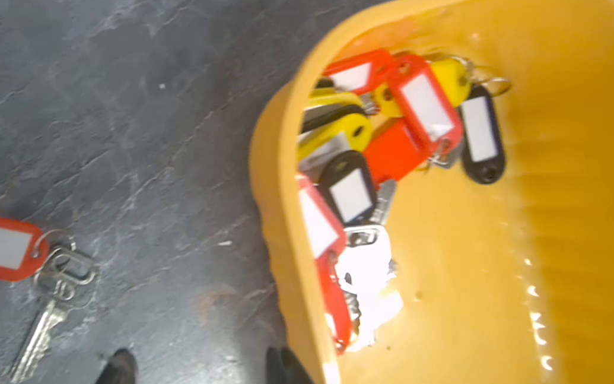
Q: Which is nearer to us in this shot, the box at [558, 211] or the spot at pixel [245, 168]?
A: The spot at pixel [245, 168]
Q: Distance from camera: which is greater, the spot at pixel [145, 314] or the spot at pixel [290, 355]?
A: The spot at pixel [145, 314]
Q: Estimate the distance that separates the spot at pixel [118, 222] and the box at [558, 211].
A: 21.0 cm
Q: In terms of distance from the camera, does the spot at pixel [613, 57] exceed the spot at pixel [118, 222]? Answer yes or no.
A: Yes
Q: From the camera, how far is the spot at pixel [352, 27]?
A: 12.7 cm
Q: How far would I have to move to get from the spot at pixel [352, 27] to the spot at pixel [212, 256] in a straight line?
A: 10.7 cm
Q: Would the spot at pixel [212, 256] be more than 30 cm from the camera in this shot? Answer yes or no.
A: No
